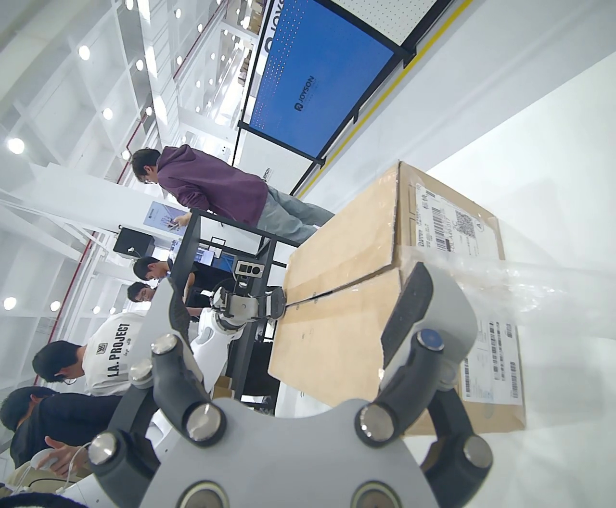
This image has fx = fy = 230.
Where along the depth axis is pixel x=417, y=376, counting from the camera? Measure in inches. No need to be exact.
About 3 in from the camera.
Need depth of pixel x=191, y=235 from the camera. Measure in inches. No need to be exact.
It's 35 in away.
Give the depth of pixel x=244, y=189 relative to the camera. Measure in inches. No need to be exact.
That's 51 in.
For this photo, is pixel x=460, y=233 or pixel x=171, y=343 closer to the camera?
Pretty sure it's pixel x=171, y=343.
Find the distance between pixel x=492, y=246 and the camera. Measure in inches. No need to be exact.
It's roughly 10 in from the lens.
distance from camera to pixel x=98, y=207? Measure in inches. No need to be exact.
Looks like 126 in.
